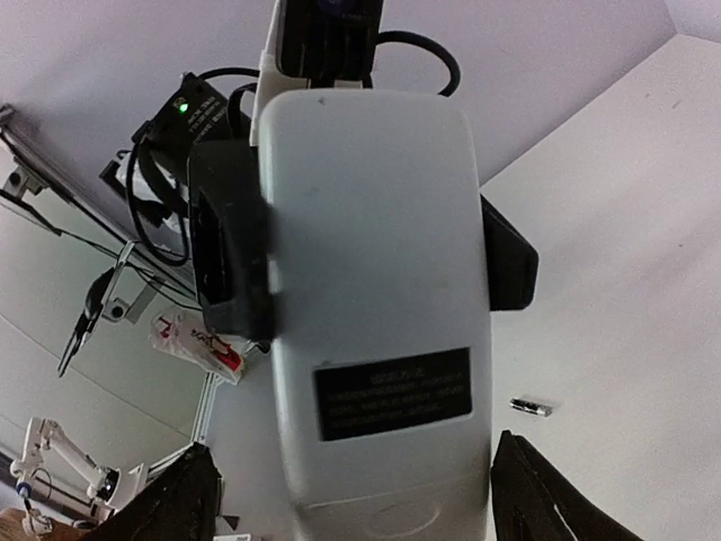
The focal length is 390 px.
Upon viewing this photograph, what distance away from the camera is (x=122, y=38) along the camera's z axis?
1.515 ft

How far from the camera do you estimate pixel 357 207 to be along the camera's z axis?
8.2cm

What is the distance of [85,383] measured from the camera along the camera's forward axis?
1.426 m

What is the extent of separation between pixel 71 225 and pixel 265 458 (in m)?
0.604

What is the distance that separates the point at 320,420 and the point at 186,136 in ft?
0.581

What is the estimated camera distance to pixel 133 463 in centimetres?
165.2

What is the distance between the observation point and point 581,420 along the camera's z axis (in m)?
0.291

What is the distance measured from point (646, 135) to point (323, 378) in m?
0.571

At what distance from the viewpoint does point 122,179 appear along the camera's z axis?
0.372 meters

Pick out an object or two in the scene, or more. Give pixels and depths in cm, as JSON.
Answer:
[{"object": "white remote", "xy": [372, 249], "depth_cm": 8.3}]

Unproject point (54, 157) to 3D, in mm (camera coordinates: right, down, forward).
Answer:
(-554, -212, 552)

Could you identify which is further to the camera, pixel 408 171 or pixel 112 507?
pixel 112 507

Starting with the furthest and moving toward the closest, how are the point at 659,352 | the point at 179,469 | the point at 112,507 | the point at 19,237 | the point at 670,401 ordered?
the point at 19,237 > the point at 112,507 > the point at 659,352 > the point at 670,401 > the point at 179,469

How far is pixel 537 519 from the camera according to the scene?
65 mm

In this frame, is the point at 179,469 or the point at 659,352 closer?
the point at 179,469

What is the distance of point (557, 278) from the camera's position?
408 mm

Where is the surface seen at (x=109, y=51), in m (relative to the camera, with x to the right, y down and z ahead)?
(-0.390, -0.354, 0.469)

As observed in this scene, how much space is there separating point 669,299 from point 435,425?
349mm
